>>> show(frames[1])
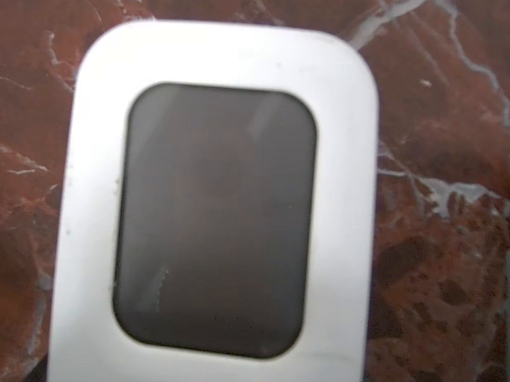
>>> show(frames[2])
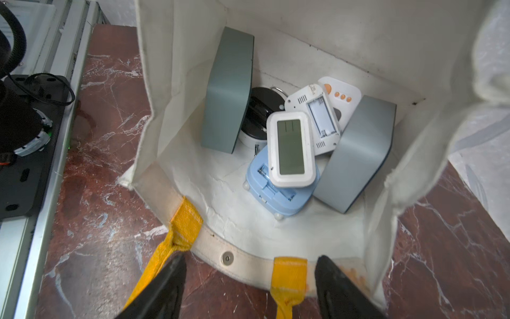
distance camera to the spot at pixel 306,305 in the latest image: 21.8 centimetres
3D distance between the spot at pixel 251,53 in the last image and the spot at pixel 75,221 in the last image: 27.4 centimetres
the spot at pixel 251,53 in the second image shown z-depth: 21.0 centimetres
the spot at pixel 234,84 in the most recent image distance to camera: 17.9 centimetres
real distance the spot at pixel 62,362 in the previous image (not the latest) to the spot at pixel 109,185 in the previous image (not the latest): 3.7 centimetres
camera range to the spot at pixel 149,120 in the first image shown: 7.2 centimetres
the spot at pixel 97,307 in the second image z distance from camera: 18.0 centimetres
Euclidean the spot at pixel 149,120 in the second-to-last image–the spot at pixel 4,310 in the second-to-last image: 8.8 centimetres
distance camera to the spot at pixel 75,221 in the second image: 20.7 centimetres
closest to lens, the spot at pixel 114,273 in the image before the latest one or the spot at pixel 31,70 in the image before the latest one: the spot at pixel 114,273 in the image before the latest one
